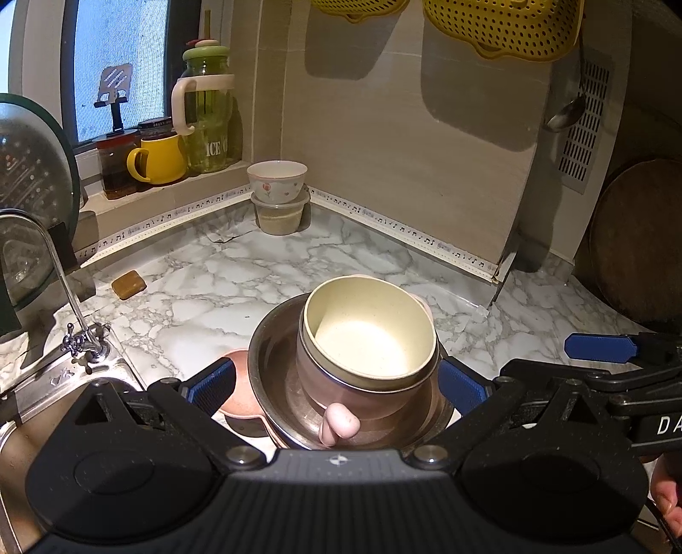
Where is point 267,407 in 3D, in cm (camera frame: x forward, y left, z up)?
(22.5, 5.2, -9.3)

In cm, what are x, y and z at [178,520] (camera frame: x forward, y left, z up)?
(3.7, 2.6, -3.9)

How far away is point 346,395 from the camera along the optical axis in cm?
22.4

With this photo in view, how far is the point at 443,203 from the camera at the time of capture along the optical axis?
1.550 feet

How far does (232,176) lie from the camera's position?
1.892 ft

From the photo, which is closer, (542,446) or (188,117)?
(542,446)

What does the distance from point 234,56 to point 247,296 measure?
0.478 meters

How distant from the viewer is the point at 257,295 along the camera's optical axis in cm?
46.2

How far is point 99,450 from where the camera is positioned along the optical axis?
4.8 centimetres

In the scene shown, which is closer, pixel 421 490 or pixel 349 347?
pixel 421 490

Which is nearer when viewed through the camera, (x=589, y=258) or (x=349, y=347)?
(x=349, y=347)

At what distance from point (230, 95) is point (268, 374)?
0.507m

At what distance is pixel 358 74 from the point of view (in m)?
0.453

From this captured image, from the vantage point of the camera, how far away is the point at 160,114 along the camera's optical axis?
489 mm

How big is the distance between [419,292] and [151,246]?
1.516ft

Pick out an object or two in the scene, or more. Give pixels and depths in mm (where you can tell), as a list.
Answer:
- marble counter [239, 277]: 492 mm
- round wooden board [640, 239]
- pink handled bowl [337, 422]: 196 mm
- steel bowl [273, 362]: 283 mm
- faucet [90, 342]: 331 mm
- cream bowl [369, 330]: 310 mm

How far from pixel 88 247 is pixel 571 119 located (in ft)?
2.443

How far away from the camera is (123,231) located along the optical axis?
0.440m
